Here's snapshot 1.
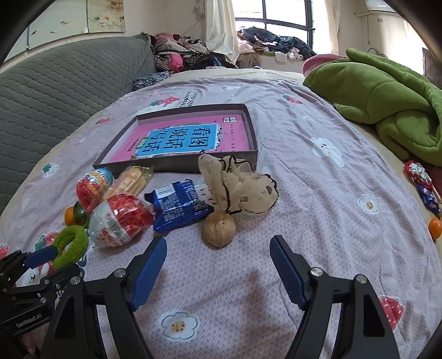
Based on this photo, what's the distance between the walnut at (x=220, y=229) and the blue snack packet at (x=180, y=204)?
around 5.0 centimeters
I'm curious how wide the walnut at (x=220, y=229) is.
around 3.3 centimeters
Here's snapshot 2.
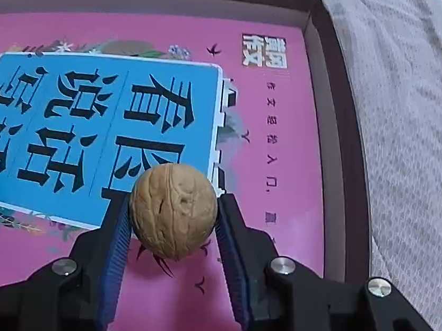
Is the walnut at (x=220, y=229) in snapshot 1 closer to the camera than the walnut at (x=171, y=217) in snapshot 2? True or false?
false
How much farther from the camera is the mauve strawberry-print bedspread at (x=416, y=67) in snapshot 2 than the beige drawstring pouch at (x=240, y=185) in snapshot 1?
5.3 centimeters
